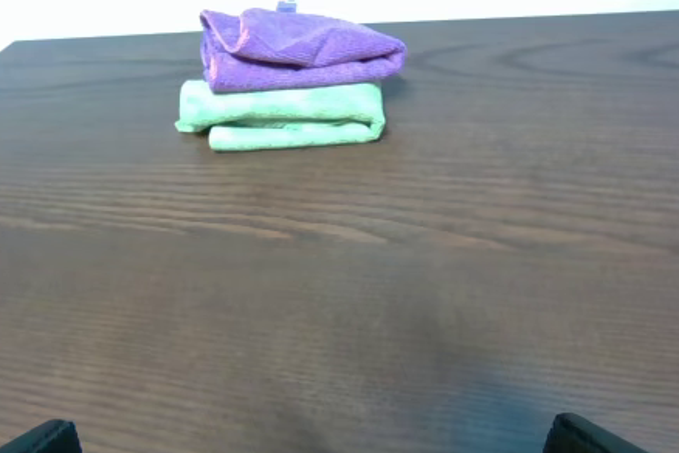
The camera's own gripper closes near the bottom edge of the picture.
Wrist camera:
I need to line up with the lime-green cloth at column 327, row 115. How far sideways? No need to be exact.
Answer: right 2 cm
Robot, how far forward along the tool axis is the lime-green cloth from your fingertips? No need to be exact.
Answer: 32 cm
